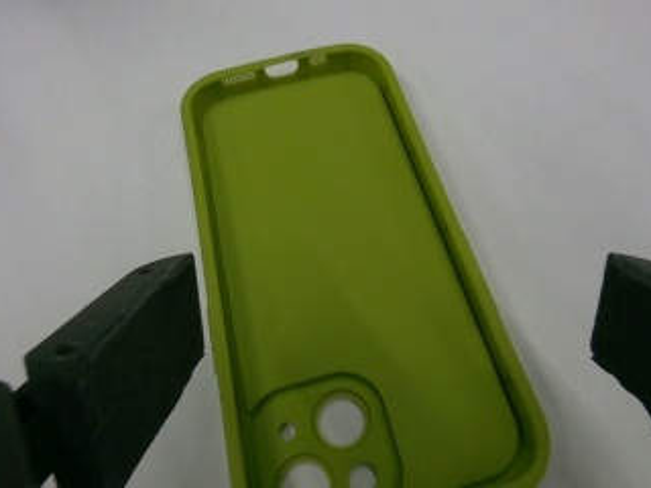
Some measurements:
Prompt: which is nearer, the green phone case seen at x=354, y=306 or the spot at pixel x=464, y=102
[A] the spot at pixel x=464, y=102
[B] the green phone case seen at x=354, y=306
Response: B

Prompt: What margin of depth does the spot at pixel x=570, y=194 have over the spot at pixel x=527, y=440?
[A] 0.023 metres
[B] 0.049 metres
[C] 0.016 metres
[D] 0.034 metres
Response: D

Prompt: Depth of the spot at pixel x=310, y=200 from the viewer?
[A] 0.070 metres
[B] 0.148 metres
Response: B

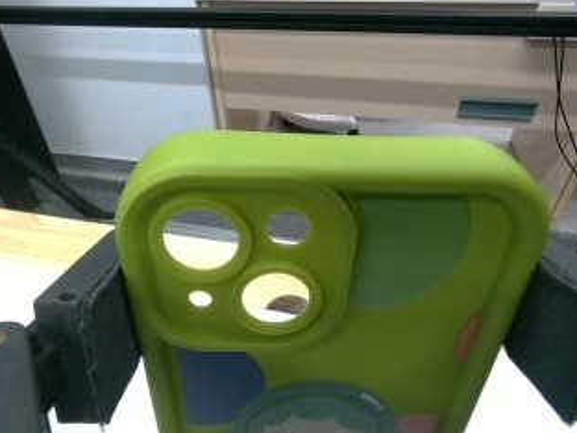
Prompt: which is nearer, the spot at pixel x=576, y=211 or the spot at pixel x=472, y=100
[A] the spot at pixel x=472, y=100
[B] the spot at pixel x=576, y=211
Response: A

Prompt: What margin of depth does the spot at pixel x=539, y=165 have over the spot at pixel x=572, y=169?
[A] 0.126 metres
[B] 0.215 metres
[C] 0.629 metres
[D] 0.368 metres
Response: B

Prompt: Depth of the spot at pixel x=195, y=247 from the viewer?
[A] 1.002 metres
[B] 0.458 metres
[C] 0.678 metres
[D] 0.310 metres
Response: B

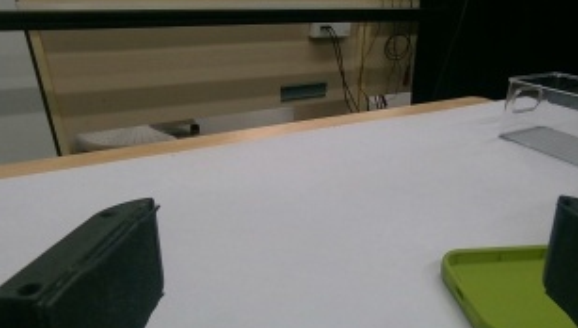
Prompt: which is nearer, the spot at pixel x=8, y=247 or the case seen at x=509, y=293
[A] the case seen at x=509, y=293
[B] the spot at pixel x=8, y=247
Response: A

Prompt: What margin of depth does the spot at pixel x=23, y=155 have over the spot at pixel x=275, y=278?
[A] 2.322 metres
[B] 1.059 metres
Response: B

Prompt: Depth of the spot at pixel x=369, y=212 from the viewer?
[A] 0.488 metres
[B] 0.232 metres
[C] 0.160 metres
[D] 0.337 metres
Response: D

